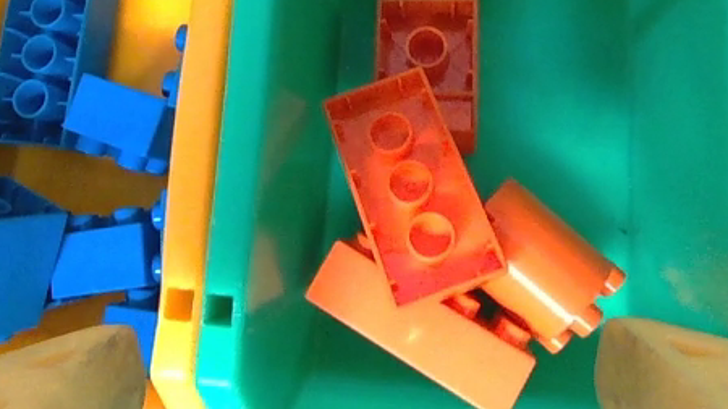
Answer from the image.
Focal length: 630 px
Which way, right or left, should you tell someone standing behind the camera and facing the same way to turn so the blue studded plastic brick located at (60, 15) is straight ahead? left
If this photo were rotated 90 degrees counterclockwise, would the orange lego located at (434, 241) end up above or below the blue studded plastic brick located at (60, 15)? above
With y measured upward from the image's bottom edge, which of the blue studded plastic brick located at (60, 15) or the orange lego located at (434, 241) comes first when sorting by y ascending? the orange lego
